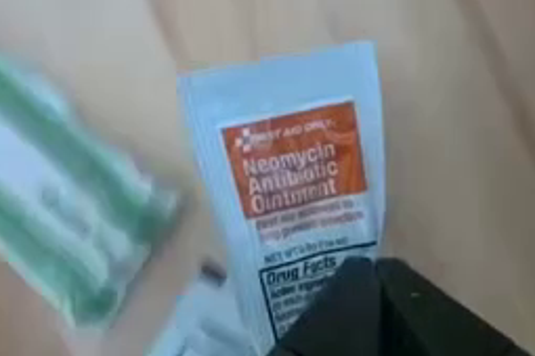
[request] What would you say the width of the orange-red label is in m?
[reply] 0.016
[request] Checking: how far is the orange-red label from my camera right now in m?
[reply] 0.118
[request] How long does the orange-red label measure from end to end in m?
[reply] 0.023
